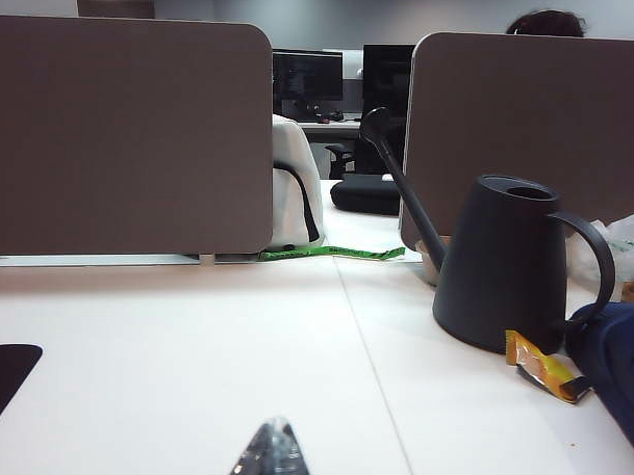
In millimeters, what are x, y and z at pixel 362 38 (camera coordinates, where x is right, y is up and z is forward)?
(410, 1778, 4258)

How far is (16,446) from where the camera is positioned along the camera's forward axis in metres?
0.358

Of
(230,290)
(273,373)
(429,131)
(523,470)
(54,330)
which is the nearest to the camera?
(523,470)

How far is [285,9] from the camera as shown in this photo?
4254 mm

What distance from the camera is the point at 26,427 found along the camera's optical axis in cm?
37.8

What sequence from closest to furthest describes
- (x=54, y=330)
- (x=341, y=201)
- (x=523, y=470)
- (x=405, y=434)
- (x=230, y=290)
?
(x=523, y=470)
(x=405, y=434)
(x=54, y=330)
(x=230, y=290)
(x=341, y=201)

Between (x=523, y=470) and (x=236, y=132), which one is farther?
(x=236, y=132)

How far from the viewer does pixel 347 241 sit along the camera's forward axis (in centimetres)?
86.9

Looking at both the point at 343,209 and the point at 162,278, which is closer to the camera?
the point at 162,278

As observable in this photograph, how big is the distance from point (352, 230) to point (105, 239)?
1.473 ft

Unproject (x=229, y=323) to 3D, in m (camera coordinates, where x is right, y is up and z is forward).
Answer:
(-0.102, -0.101, 0.554)

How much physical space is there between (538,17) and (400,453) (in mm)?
1644

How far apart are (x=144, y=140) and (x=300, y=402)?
429 millimetres

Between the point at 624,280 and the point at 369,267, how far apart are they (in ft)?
1.114

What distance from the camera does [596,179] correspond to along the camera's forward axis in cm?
71.1

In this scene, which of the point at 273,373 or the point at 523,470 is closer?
the point at 523,470

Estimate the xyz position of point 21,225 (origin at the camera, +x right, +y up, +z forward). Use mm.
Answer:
(-421, 18, 681)

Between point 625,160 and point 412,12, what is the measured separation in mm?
3942

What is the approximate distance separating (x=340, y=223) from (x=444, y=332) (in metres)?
0.461

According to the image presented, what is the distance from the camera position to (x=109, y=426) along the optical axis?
15.10 inches

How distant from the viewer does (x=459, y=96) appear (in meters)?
0.676

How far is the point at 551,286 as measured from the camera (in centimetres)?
49.4

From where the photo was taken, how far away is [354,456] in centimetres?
35.9
